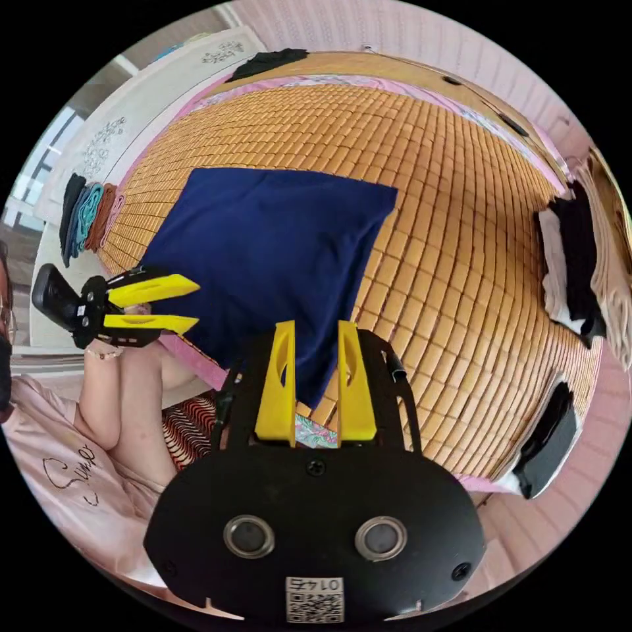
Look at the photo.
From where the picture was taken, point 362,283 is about 251 millimetres away.
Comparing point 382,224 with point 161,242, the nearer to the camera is point 382,224.
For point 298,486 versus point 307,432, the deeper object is point 307,432.
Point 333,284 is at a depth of 244 millimetres.
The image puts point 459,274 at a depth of 226 millimetres.
